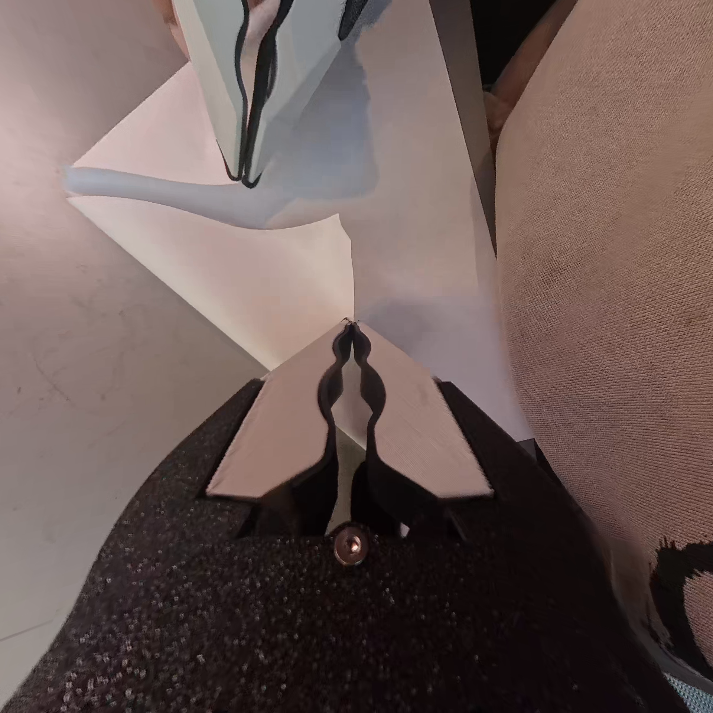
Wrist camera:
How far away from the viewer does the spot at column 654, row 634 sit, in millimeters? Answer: 120 millimeters
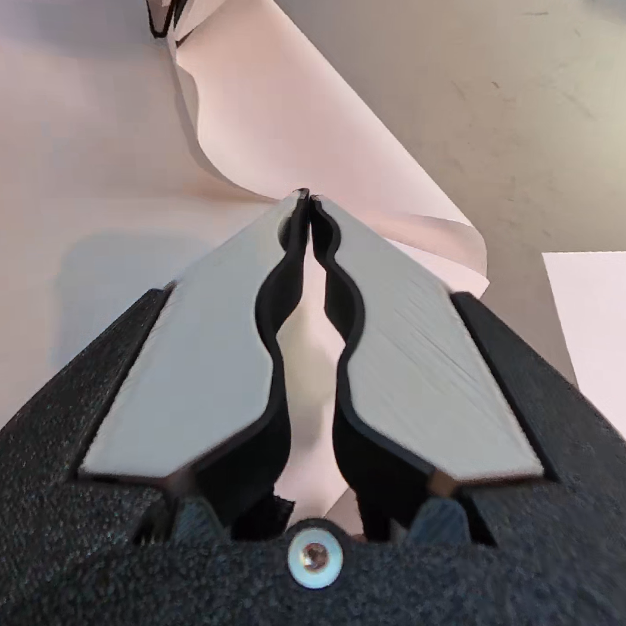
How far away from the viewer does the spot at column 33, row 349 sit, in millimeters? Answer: 133 millimeters
